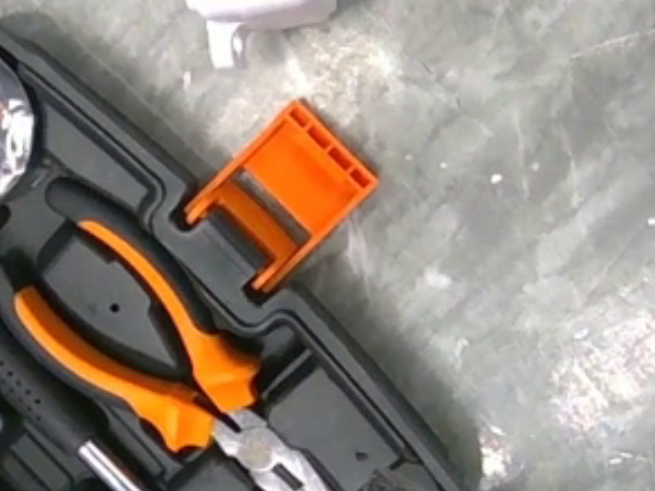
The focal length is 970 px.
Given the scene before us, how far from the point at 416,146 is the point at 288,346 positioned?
7.1cm

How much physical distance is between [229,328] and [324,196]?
4.9 centimetres

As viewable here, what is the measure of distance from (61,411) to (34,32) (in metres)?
0.126

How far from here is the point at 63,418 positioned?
12.41 inches

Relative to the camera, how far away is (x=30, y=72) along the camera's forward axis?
28.3 centimetres

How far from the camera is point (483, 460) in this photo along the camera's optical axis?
1.059 ft

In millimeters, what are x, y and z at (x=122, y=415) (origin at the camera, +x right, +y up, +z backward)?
(-69, -57, -320)

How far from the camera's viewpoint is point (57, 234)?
31.4 cm

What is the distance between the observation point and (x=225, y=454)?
30.9 centimetres

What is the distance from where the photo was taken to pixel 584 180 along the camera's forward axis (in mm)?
305

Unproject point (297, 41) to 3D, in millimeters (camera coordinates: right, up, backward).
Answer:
(-11, 61, -308)

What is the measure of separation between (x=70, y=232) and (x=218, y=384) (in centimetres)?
6.9

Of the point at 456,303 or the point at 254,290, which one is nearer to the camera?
the point at 254,290

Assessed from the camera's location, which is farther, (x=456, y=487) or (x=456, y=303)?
(x=456, y=303)

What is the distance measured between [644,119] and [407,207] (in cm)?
6.8

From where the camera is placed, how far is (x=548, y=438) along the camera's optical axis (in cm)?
31.9

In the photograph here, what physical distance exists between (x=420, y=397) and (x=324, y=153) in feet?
0.278

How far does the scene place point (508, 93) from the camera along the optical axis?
30.4 centimetres

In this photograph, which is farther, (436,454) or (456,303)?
(456,303)

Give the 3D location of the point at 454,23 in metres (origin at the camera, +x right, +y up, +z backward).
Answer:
(0.034, 0.063, -0.302)

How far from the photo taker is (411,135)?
0.309 meters
